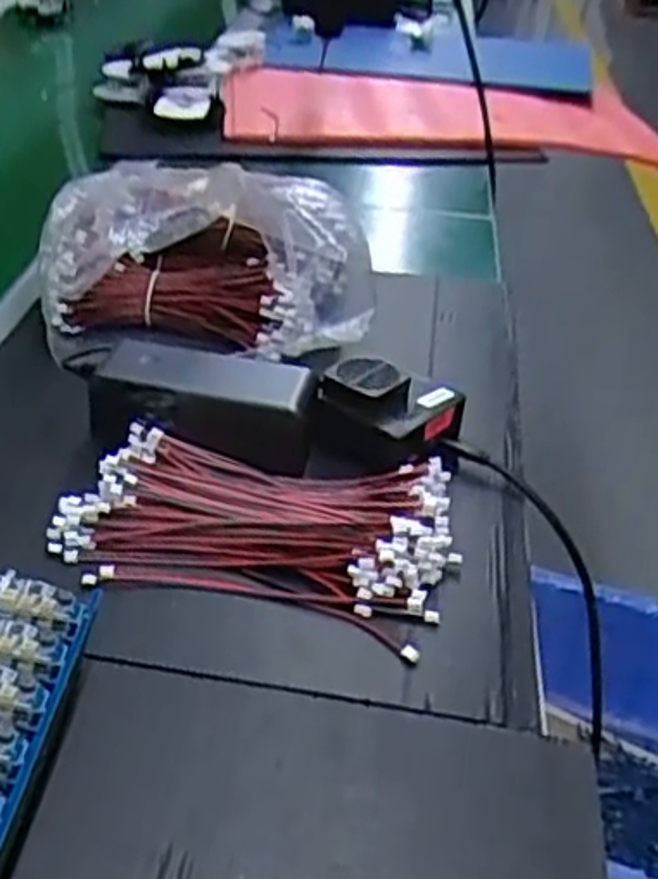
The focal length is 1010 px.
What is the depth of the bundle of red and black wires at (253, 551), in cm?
54.8
